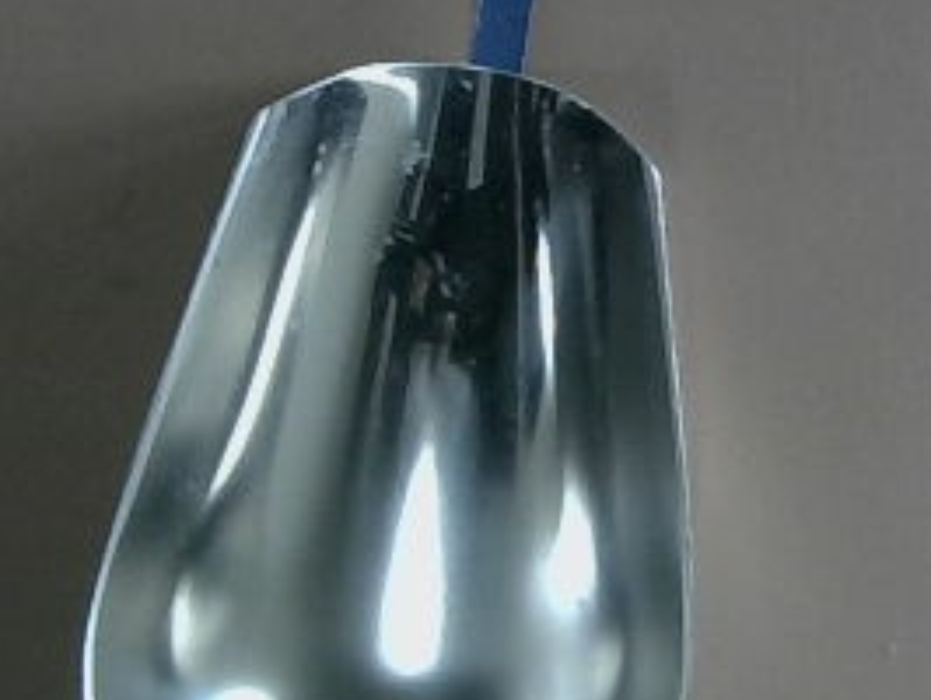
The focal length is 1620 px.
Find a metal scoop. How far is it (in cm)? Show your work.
Position in the image: (386, 631)
Opposite edges: (113, 532), (684, 532)
Span in pixels = 684 - 113 = 571 px
Physical span: about 9.5 cm
Depth = focal length * physical span / span in pixels = 1620 * 9.5 / 571 = 27.0 cm
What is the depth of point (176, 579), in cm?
26.9
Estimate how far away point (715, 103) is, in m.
0.301
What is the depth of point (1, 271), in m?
0.301
